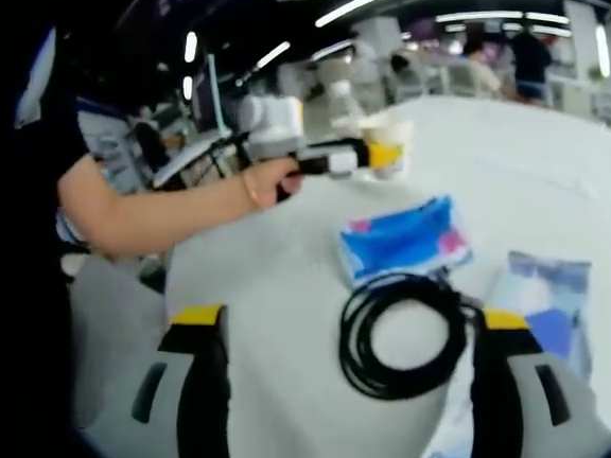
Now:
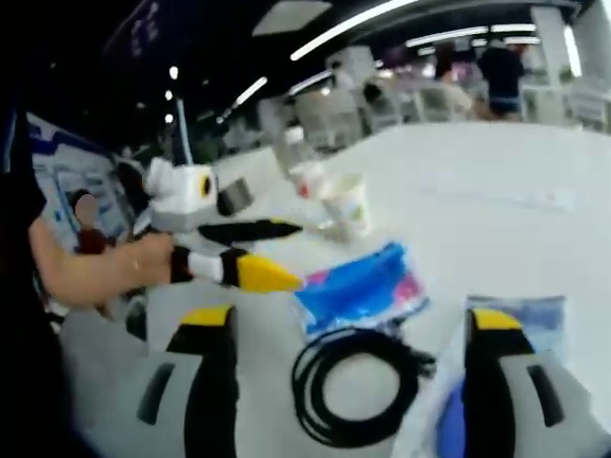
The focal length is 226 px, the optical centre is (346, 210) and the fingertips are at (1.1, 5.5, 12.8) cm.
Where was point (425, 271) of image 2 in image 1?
[468, 226]
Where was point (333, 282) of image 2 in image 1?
[378, 230]
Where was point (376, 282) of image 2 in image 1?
[421, 233]
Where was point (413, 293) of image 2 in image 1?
[458, 245]
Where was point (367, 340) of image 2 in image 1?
[416, 287]
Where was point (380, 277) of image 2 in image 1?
[425, 228]
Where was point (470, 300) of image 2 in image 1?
[512, 256]
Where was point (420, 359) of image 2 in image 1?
[470, 306]
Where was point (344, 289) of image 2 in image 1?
[390, 238]
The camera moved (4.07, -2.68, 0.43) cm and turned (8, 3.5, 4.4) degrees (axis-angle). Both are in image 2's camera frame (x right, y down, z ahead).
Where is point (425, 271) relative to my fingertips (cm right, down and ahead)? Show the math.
Same point in image 1: (468, 226)
Lens distortion: too large to triangulate
Estimated depth ≈ 24.2 cm
Right of the camera ≈ 9.1 cm
Down from the camera ≈ 7.0 cm
From the fingertips = (right, down, depth) − fingertips = (9.1, 7.0, 24.2) − (1.1, 5.5, 12.8) = (8.0, 1.5, 11.4) cm
Between the fingers? no
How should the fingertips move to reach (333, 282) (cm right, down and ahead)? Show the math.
Same point in image 1: (378, 230)
Lens distortion: small
Corrected for the turn = (378, 230) rotated by (-8, -3.5, -4.4) degrees = (367, 260)
Disparity in x = 367 − 333 = 34 px
Pixels from centre = 367 − 346 = 21 px
Depth = (focal length × move right − pixels from centre × move ahead) ÷ disparity = (226 × 4.07 − 21 × 0.43) ÷ 34 = (919.82 − 9.03) ÷ 34 = 910.79 ÷ 34 = 26.8 cm
Right of the camera ≈ -1.6 cm
Down from the camera ≈ 8.8 cm
From the fingertips = (right, down, depth) − fingertips = (-1.6, 8.8, 26.8) − (1.1, 5.5, 12.8) = (-2.7, 3.3, 14.0) cm
Between the fingers? no
